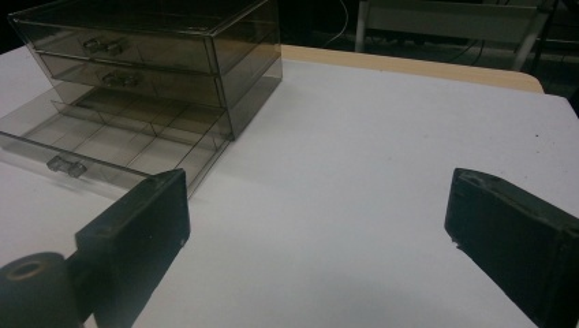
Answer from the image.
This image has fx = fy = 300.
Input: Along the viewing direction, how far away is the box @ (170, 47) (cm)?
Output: Roughly 24.5 centimeters.
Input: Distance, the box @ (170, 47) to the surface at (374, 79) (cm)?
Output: Roughly 24.5 centimeters.
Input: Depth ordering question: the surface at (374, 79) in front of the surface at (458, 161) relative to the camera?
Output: No.
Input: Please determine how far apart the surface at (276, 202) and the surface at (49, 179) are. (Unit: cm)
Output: Roughly 21.3 centimeters.
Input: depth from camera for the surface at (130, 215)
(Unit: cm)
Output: Roughly 6.3 centimeters.
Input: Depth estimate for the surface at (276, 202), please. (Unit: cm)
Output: Roughly 23.7 centimeters.
